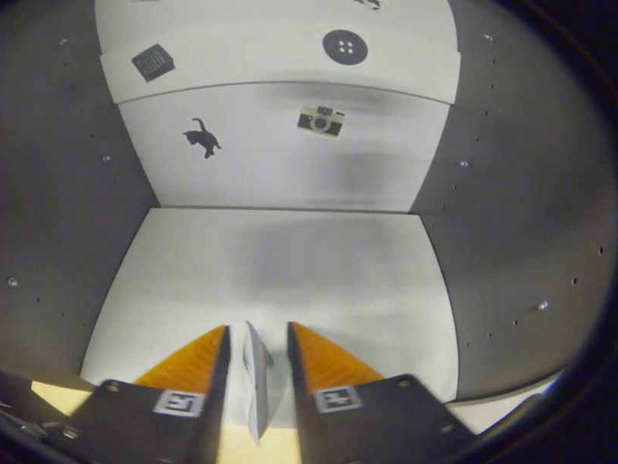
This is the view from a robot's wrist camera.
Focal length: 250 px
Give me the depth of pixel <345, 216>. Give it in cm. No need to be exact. 29 cm.
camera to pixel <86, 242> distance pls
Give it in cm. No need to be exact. 16 cm.
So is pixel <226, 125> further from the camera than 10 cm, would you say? Yes.
